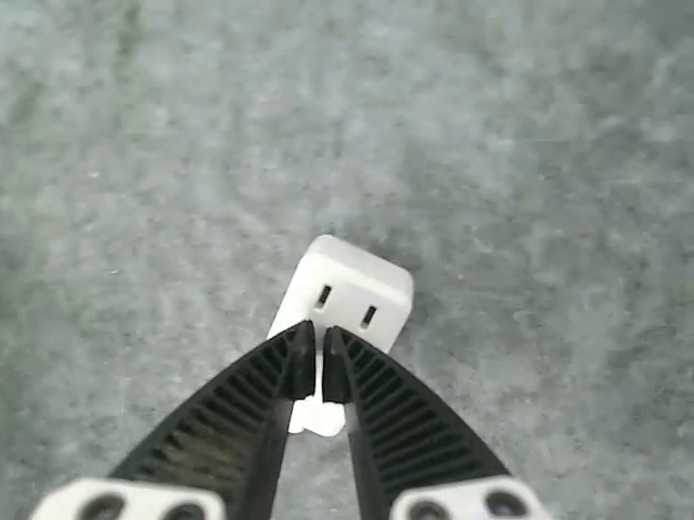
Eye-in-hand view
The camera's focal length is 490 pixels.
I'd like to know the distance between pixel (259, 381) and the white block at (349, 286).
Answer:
Roughly 0.034 meters
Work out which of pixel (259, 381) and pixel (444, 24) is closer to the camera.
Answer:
Pixel (259, 381)
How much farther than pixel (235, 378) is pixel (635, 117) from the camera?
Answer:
Roughly 0.028 meters
